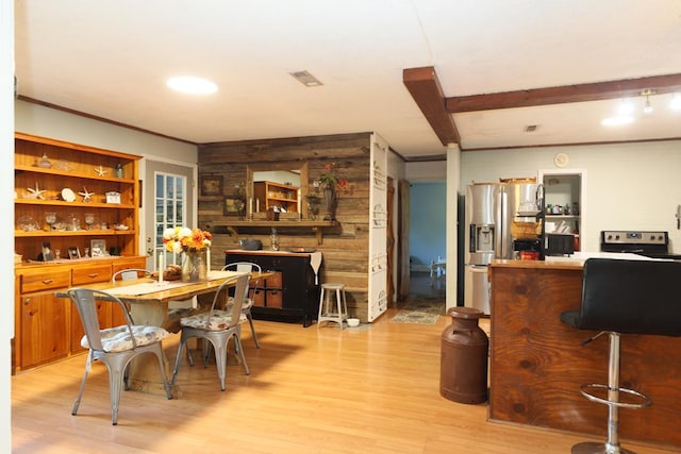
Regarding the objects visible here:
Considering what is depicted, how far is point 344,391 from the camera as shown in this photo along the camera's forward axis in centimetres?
328

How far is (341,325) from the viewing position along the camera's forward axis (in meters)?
5.21

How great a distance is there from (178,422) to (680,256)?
5.86m

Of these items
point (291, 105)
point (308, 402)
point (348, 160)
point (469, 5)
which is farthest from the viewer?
point (348, 160)

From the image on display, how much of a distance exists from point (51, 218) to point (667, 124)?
652 cm

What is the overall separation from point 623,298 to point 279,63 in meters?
2.49

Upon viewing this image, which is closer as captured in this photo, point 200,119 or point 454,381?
point 454,381

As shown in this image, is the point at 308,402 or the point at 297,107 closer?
the point at 308,402

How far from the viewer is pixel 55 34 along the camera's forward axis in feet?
8.55

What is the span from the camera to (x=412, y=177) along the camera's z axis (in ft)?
24.6

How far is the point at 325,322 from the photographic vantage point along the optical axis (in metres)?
5.48

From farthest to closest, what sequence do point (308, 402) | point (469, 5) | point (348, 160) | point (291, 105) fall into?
point (348, 160) → point (291, 105) → point (308, 402) → point (469, 5)

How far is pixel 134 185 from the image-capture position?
16.7 feet

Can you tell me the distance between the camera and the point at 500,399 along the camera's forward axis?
2799 mm

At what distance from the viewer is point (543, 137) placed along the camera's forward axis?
18.3 ft

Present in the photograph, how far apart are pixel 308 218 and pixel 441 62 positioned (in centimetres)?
301

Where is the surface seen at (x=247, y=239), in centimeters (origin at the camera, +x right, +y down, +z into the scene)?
(-125, 17, 591)

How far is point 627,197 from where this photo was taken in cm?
586

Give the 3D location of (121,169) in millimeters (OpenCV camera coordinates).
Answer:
(-2522, -663, 5074)

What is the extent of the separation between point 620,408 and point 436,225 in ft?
27.8

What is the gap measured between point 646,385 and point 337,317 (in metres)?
3.34

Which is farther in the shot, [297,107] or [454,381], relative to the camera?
[297,107]

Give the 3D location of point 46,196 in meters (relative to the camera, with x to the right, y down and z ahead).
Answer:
(-2.85, -0.30, 4.26)
